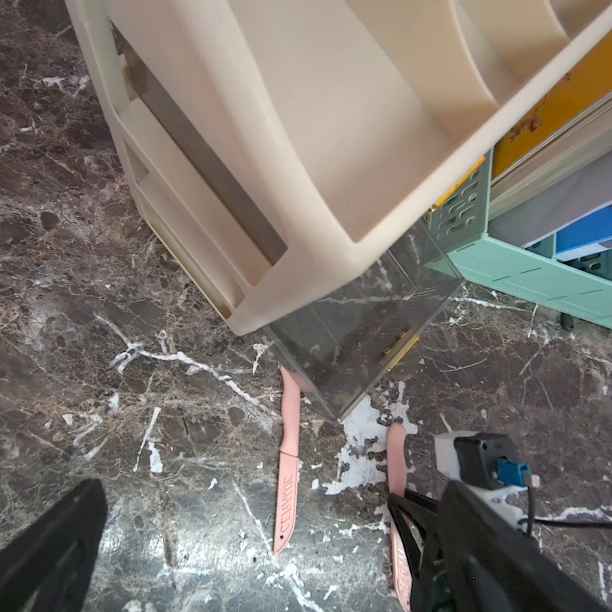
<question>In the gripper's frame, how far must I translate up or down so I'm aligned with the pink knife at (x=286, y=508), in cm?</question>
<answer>Move the gripper 23 cm down.</answer>
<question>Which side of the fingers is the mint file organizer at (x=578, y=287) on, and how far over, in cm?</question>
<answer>Estimate: 33 cm right.</answer>
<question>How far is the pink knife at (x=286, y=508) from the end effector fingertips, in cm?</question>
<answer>27 cm, roughly.</answer>
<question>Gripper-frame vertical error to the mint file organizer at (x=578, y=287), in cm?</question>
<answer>It's 6 cm down.</answer>
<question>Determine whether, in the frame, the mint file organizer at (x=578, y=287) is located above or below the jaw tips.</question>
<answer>In the frame, the mint file organizer at (x=578, y=287) is above the jaw tips.</answer>
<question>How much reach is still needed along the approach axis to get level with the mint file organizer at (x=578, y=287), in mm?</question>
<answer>273 mm more.</answer>
